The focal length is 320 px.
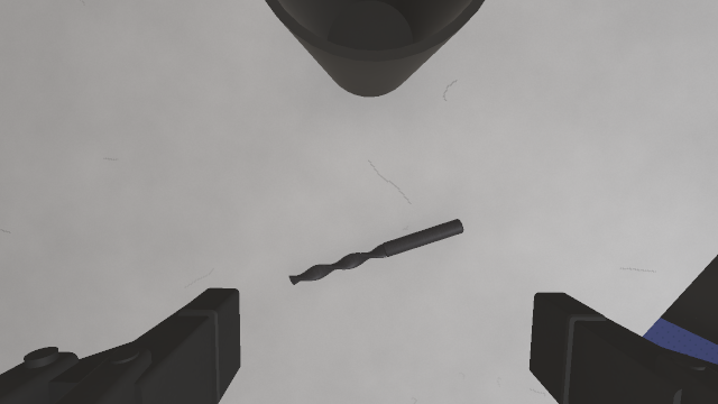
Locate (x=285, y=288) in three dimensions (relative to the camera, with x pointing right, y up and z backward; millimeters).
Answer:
(-43, -50, -186)

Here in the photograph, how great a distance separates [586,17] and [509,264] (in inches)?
5.49

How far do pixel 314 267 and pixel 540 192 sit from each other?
0.133 m

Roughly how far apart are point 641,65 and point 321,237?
0.198 meters

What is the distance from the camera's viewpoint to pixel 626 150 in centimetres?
17.7

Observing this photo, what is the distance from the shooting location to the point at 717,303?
0.282m

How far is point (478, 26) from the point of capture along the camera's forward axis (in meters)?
0.173

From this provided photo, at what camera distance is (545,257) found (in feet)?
0.598

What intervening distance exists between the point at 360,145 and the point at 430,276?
0.277 feet

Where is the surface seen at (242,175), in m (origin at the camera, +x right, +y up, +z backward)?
(-0.066, 0.015, -0.181)

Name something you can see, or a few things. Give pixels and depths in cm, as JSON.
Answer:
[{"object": "cup", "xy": [373, 34], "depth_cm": 17.0}]

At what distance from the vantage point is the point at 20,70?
17.9 centimetres

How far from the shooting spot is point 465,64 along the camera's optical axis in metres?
0.175

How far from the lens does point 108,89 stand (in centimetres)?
17.9

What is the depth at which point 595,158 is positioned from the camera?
178 mm
